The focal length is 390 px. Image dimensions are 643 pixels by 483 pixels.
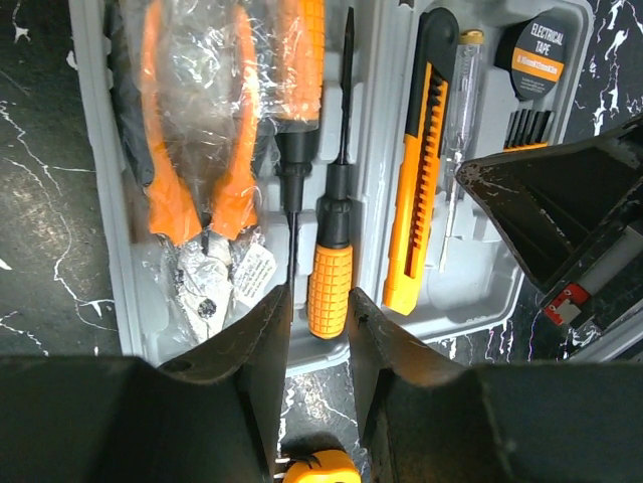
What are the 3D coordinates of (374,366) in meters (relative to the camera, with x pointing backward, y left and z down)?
(-0.077, -0.010, 0.024)

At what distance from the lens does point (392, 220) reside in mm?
207

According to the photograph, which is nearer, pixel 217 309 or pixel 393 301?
pixel 217 309

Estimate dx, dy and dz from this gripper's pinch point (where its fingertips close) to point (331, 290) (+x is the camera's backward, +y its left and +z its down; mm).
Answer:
(-55, -6, 4)

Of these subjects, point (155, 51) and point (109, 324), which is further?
point (109, 324)

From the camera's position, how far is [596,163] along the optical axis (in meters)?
0.15

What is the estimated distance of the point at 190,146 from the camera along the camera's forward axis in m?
0.15

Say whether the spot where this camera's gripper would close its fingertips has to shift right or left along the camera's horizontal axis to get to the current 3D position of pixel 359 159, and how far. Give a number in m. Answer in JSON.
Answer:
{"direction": "right", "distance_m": 0.019}

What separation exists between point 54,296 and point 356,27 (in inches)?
7.05

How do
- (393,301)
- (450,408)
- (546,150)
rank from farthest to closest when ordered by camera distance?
(393,301), (546,150), (450,408)

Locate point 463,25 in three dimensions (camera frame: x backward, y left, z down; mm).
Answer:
(-201, -73, -114)

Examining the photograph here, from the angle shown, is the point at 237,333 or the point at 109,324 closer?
the point at 237,333

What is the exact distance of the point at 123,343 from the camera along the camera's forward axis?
0.17m

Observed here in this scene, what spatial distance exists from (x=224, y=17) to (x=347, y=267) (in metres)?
0.12

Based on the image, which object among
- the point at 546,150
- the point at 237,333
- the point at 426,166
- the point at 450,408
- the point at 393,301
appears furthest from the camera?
the point at 393,301

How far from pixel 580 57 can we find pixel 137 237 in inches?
9.90

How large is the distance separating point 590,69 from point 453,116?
0.13 meters

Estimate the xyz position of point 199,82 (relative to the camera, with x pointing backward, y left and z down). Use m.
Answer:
(-0.143, 0.045, -0.060)

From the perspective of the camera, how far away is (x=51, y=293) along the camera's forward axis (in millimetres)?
171

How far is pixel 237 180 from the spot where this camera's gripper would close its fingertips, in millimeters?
58

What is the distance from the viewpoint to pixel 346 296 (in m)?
0.21

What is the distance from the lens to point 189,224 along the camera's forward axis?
0.16 meters

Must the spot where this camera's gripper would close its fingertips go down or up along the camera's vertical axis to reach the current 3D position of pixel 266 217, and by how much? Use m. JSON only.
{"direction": "up", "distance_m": 0.032}

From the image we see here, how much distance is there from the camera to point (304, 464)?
10.54 inches

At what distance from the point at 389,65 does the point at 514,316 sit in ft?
0.80

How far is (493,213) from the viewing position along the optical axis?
194mm

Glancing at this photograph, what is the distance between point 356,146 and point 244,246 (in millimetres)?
70
